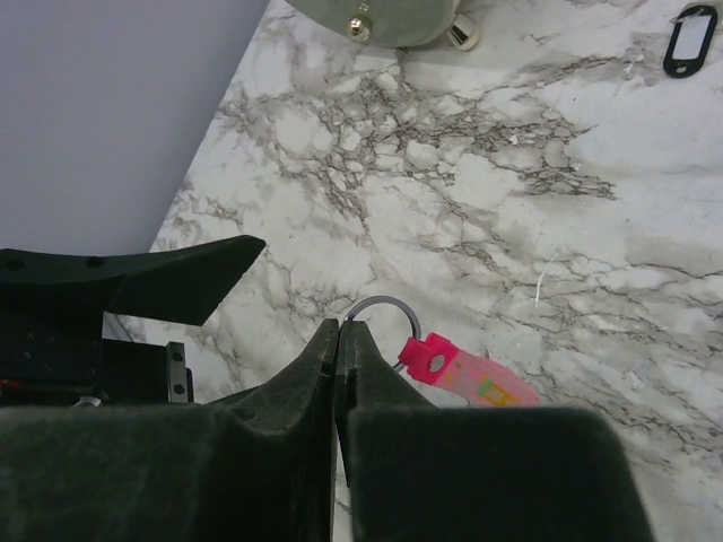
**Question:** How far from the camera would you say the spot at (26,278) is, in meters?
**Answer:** 0.196 meters

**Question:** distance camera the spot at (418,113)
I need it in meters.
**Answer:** 0.410 meters

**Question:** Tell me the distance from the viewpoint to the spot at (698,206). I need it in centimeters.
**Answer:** 26.1 centimeters

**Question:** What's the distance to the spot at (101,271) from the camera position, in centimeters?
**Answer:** 20.8 centimeters

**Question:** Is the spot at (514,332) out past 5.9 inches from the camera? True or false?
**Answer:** True

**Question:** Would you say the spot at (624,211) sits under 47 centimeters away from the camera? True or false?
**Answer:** True

